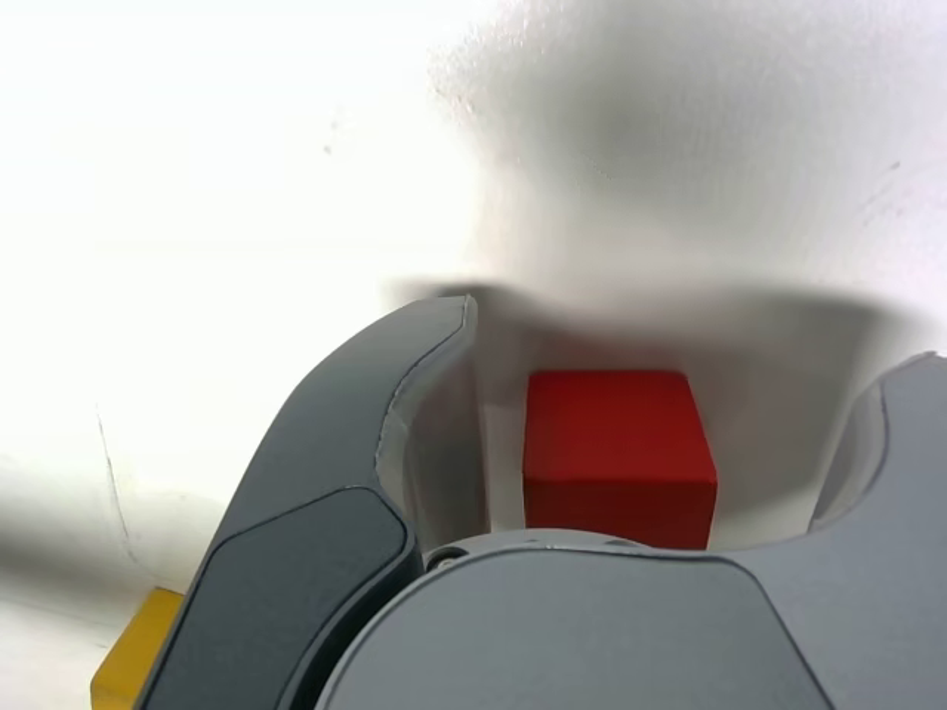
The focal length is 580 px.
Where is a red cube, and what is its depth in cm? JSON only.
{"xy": [616, 451], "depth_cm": 12.3}
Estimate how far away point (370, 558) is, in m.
0.07
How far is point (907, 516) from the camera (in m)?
0.06
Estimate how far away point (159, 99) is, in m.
0.13
